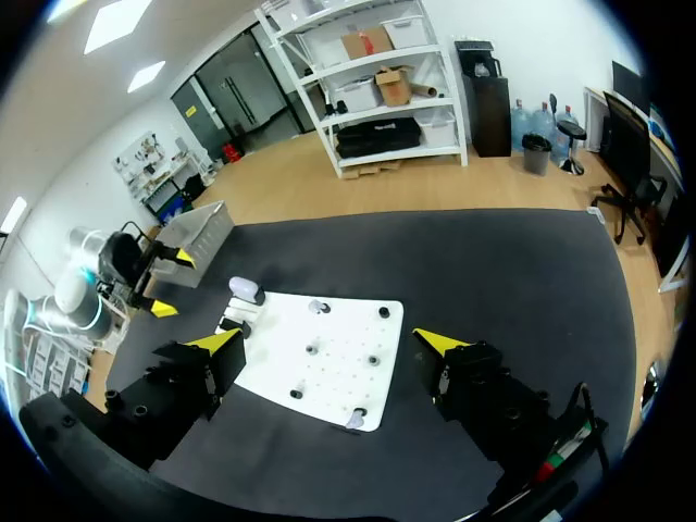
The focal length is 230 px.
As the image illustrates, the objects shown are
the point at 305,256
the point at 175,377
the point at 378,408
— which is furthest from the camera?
the point at 305,256

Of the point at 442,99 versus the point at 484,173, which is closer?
the point at 442,99

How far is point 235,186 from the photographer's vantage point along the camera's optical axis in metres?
3.182

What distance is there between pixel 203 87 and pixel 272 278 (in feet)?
16.163

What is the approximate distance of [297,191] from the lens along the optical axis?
2.233m

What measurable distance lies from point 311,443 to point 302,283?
24.0 centimetres

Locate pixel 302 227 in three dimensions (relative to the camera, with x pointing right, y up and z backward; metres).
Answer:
(-0.065, 0.052, -0.466)

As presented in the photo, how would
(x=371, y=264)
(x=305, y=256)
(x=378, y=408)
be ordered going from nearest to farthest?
1. (x=378, y=408)
2. (x=371, y=264)
3. (x=305, y=256)

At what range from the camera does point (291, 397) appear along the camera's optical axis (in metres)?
0.237

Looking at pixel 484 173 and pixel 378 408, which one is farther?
pixel 484 173

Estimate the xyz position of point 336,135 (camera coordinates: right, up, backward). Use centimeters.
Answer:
(1.8, 108.7, -192.4)

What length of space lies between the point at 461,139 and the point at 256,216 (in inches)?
79.81

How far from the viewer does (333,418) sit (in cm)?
20.5

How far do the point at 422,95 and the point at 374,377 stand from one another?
74.77 inches

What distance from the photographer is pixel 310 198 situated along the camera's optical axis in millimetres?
2056

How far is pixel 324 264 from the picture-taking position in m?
0.373

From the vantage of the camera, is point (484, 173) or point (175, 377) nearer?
point (175, 377)

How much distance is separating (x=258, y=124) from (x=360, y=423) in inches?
186.56

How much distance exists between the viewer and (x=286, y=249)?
43.9 cm

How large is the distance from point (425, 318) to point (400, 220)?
0.595ft

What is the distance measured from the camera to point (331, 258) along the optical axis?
37.8cm

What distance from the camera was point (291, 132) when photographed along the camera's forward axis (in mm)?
3777

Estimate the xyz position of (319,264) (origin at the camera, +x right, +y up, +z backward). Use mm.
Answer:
(-25, -18, -377)
